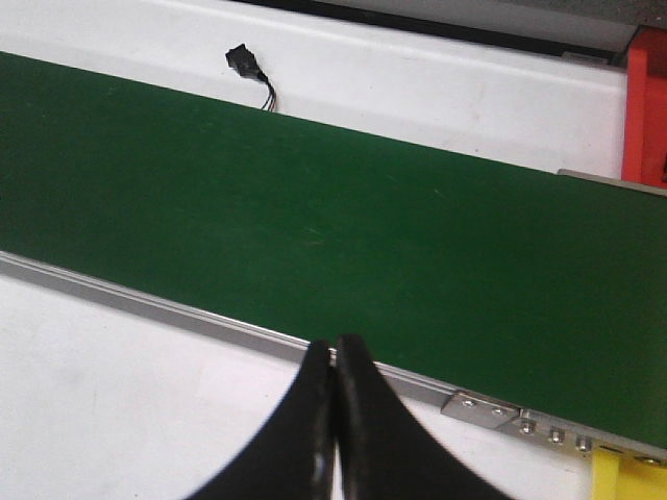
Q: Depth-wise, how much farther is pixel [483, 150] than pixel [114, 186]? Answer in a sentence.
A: Subtracting the depth of pixel [114, 186] from that of pixel [483, 150] gives 7.8 cm.
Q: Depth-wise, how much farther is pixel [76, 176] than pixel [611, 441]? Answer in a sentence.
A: Subtracting the depth of pixel [611, 441] from that of pixel [76, 176] gives 8.9 cm.
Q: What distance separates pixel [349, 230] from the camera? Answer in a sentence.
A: The picture puts pixel [349, 230] at a depth of 30.9 cm.
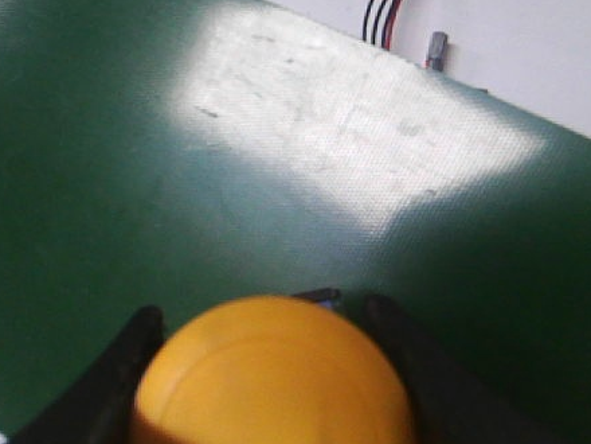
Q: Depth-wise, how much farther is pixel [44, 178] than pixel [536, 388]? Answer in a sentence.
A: Subtracting the depth of pixel [536, 388] from that of pixel [44, 178] gives 3.3 cm.
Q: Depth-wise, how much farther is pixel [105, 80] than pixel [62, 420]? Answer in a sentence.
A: Subtracting the depth of pixel [62, 420] from that of pixel [105, 80] gives 10.1 cm.
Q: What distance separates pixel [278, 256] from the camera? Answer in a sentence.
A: The picture puts pixel [278, 256] at a depth of 16.8 cm.
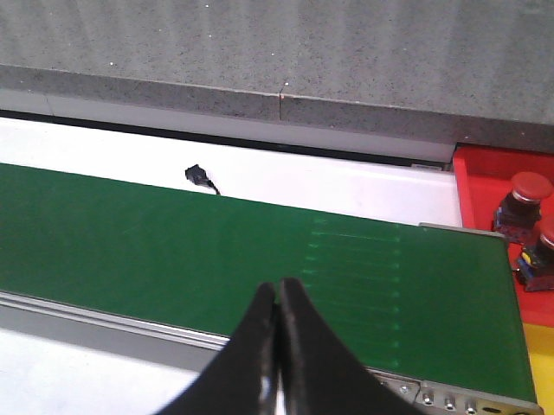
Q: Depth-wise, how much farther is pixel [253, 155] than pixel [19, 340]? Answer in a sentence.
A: Subtracting the depth of pixel [19, 340] from that of pixel [253, 155] gives 19.1 cm.
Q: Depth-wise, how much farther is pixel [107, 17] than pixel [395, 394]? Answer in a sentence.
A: Subtracting the depth of pixel [395, 394] from that of pixel [107, 17] gives 61.8 cm.
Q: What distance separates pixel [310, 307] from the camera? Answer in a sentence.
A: The picture puts pixel [310, 307] at a depth of 9.6 cm.
